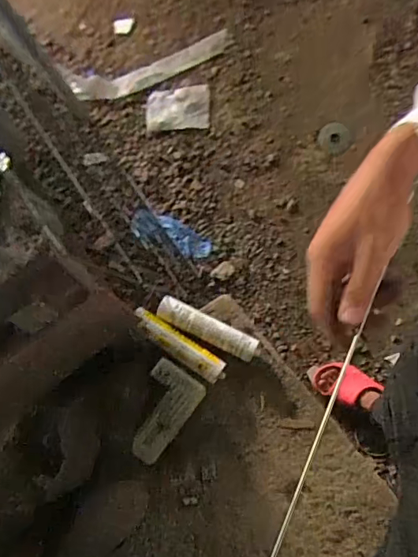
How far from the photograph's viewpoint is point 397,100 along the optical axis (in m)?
1.64

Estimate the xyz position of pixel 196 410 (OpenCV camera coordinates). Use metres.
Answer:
(-0.026, 0.275, 0.914)

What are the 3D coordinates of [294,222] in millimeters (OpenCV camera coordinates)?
(263, -154, 1512)

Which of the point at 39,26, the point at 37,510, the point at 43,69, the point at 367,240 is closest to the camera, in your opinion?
the point at 367,240

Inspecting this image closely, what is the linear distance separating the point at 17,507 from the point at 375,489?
0.69 metres

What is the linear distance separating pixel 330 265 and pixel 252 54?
150.4 centimetres

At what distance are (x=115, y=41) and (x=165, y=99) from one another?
0.29 meters

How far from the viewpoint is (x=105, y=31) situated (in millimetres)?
1765

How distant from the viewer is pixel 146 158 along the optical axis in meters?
1.58

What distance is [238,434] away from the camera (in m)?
0.90

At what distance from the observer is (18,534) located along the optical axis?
78.0 centimetres

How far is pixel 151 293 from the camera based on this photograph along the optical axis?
141.6cm

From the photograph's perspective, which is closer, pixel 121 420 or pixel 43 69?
pixel 121 420

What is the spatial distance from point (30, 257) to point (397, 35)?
1.66m

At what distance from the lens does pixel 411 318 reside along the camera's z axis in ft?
4.50

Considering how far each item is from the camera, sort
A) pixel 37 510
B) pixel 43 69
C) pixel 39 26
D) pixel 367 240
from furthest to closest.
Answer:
pixel 39 26, pixel 43 69, pixel 37 510, pixel 367 240

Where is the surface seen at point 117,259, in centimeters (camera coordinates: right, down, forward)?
(-27.7, -4.0, 144.1)

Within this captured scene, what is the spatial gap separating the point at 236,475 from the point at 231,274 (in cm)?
69.1

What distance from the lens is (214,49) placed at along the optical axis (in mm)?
1731

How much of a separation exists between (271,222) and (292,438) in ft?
2.58

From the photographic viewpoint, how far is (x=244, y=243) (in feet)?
4.88

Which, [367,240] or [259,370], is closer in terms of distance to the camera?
[367,240]

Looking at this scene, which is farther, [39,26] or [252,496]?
[39,26]
